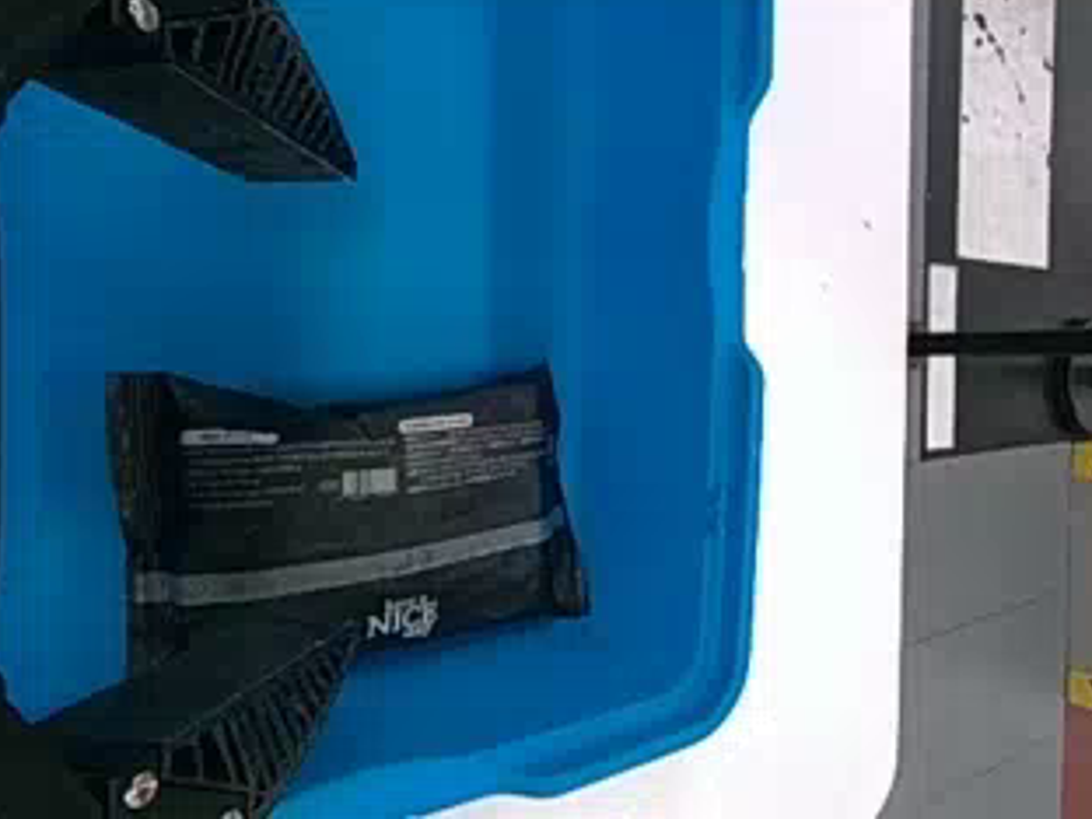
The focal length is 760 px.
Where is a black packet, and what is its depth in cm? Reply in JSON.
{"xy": [372, 512], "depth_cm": 21.3}
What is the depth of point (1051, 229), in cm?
193.5
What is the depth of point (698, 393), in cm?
24.4
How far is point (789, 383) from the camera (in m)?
0.352
